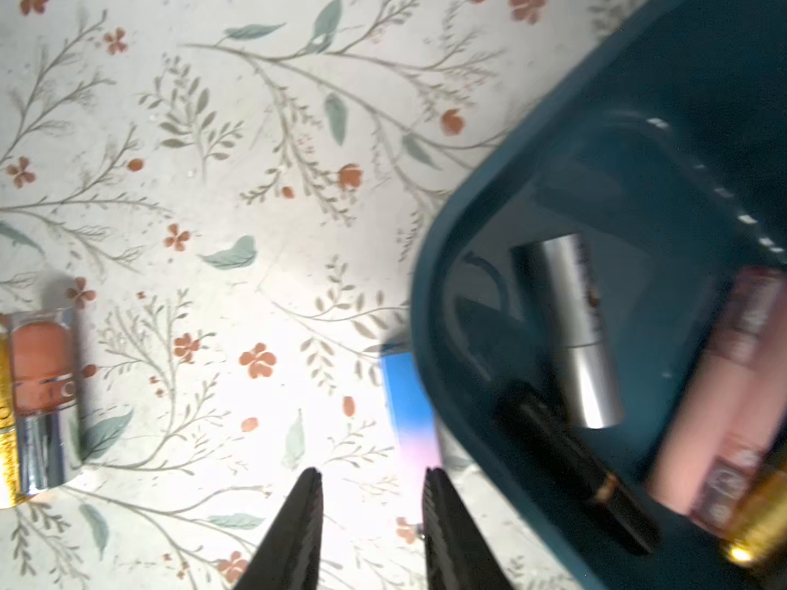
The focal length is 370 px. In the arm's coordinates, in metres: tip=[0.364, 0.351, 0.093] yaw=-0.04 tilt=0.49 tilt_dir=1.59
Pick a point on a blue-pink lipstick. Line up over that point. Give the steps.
Blue-pink lipstick: at (409, 408)
Going straight down, the gripper lands at: (385, 414)
Offset right in the picture: about 0.010 m
Offset up in the picture: about 0.002 m
Picture right, in the arm's axes = (cos(yaw), sin(yaw)) = (cos(-0.04), sin(-0.04)) = (0.999, -0.040)
Picture up, in the arm's axes = (-sin(yaw), cos(yaw)) = (0.040, 0.999)
Move = offset right * picture right + offset up * picture up = 0.010 * (0.999, -0.040) + 0.002 * (0.040, 0.999) = (0.010, 0.002) m
New position = tip + move = (0.364, 0.351) + (0.010, 0.002) = (0.374, 0.353) m
Distance to move = sqrt(0.010^2 + 0.002^2) = 0.010 m
Lined up already (within 0.02 m)? 0.010 < 0.02, so yes
